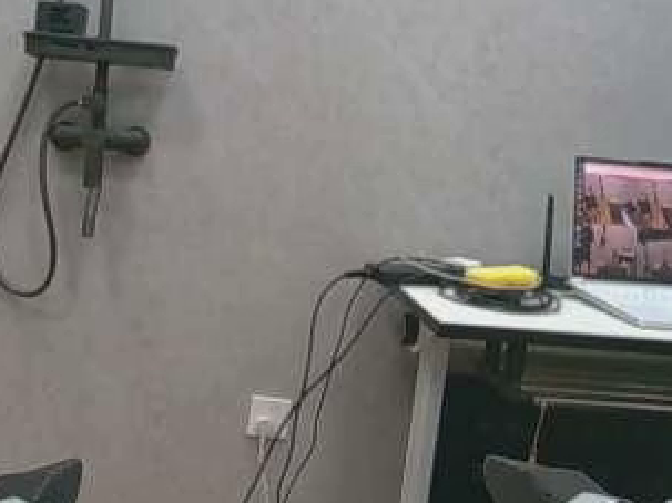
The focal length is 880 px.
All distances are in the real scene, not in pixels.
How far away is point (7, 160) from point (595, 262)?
113.3cm

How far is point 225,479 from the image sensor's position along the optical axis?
1.840m

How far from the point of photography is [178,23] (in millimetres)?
1688

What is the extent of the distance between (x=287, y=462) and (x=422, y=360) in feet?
1.399

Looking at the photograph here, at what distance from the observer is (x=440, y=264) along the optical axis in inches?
64.29

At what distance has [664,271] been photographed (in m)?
1.705

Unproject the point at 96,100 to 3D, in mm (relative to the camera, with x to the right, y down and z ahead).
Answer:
(-450, -283, 1611)

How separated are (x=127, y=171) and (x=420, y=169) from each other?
0.590 metres

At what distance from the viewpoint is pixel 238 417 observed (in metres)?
1.825

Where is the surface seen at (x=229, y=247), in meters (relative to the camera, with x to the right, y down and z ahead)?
(-0.219, -0.008, 1.769)

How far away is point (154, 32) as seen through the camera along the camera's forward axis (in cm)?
168.3

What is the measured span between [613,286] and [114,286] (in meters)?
0.953

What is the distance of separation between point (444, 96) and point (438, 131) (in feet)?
0.234

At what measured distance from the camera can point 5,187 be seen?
5.494ft

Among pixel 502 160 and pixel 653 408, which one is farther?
pixel 502 160

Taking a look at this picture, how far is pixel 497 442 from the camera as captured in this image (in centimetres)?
163.9

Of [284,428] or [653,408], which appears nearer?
[653,408]

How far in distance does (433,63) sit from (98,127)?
673 millimetres

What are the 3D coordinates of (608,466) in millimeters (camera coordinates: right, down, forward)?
(458, 366, 1528)

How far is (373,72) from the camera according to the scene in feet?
5.792
